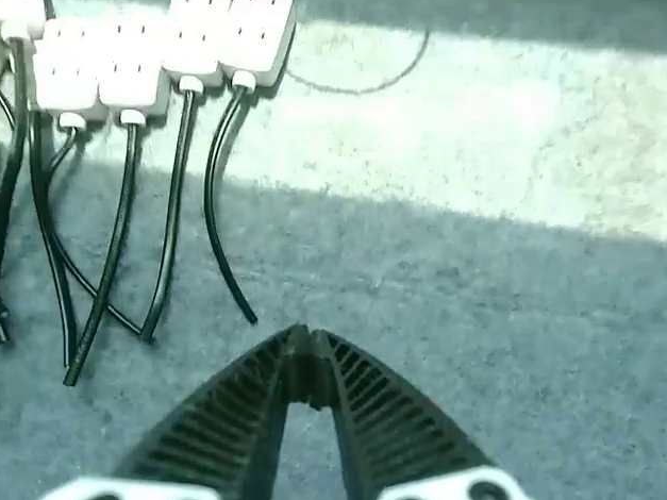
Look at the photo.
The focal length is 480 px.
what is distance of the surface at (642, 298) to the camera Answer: 24.7 centimetres
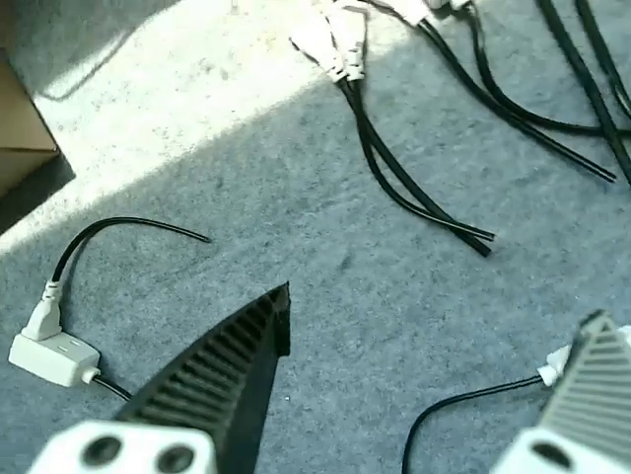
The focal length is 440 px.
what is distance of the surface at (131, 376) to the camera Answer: 30.9 centimetres
